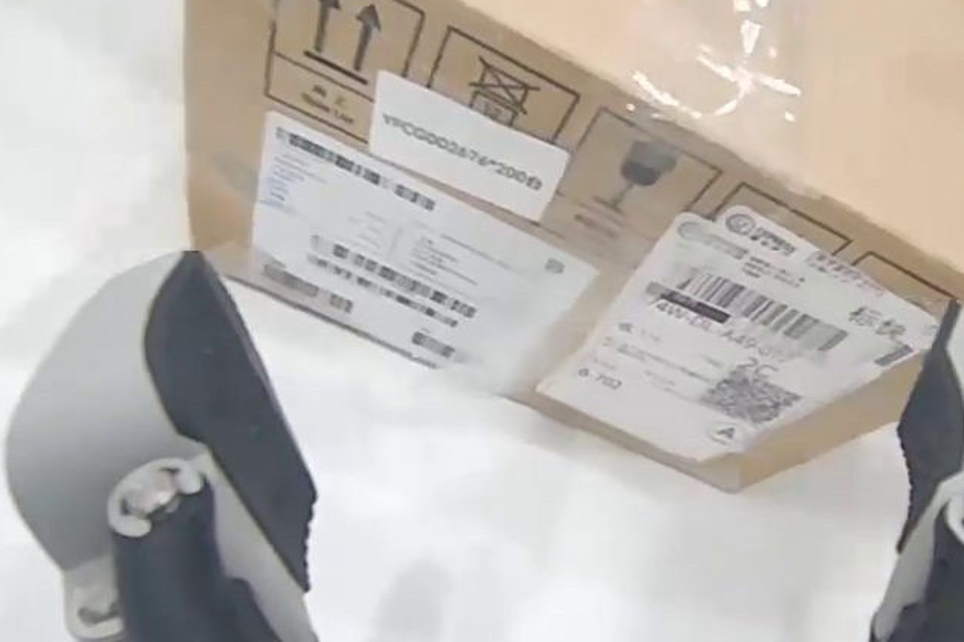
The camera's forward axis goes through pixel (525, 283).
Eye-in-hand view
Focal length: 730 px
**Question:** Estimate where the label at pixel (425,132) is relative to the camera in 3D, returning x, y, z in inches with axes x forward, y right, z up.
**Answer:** (7.3, -1.6, 1.4)

